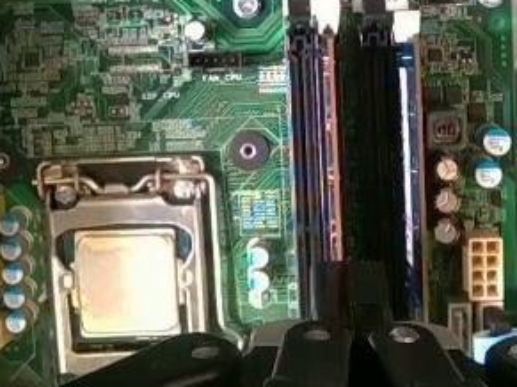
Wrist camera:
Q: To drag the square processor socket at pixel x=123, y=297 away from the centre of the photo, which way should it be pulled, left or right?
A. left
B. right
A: A
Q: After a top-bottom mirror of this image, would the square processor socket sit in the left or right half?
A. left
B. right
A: A
